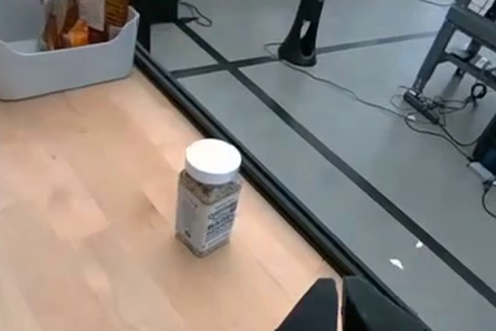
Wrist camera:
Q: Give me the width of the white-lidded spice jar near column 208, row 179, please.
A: 2.1 in
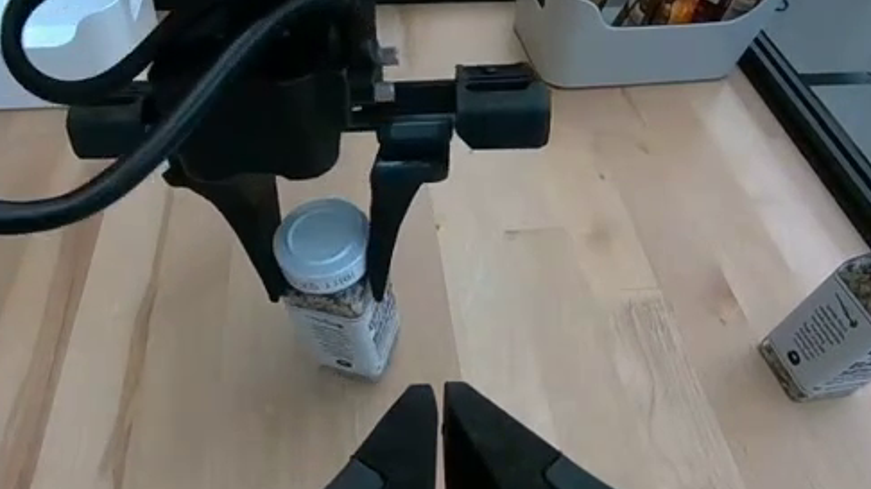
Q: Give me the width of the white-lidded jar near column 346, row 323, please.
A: 1.6 in
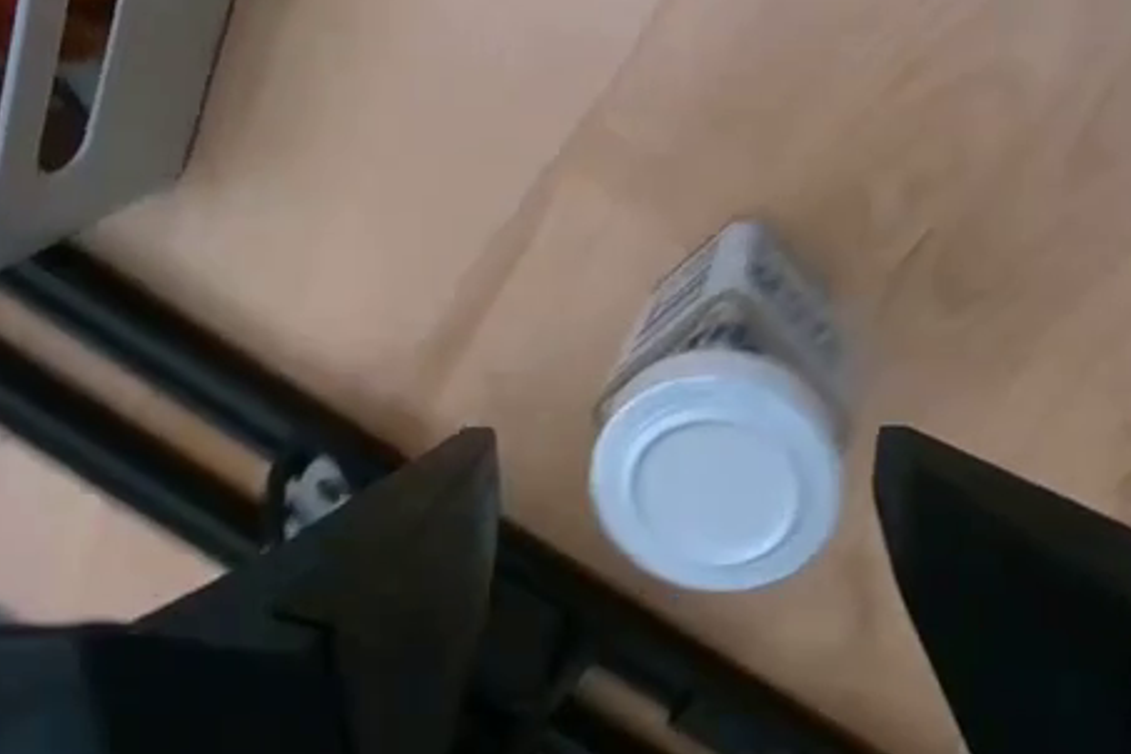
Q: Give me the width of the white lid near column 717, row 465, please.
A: 1.8 in
